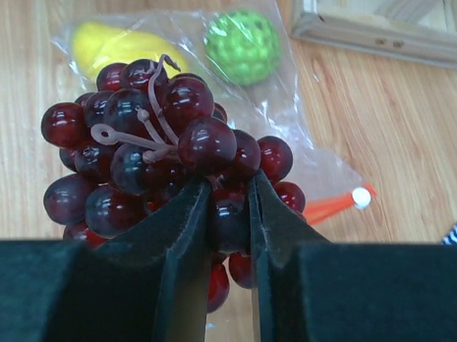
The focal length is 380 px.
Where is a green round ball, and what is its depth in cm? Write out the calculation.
Location: (244, 51)
Edges: (231, 11), (255, 82)
Size in the image = √((255 − 231)² + (82 − 11)²) = 75 px
Actual size ≈ 7.3 cm
Distance from the camera = focal length × actual size / size in the image = 380 × 7.3 / 75 = 37.0 cm
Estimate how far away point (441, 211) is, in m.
0.429
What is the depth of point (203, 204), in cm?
10.8
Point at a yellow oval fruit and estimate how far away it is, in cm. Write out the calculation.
Location: (101, 44)
Edges: (73, 53), (169, 43)
Size in the image = √((169 − 73)² + (53 − 43)²) = 97 px
Actual size ≈ 8.8 cm
Distance from the camera = focal length × actual size / size in the image = 380 × 8.8 / 97 = 34.5 cm
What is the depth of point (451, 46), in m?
0.457
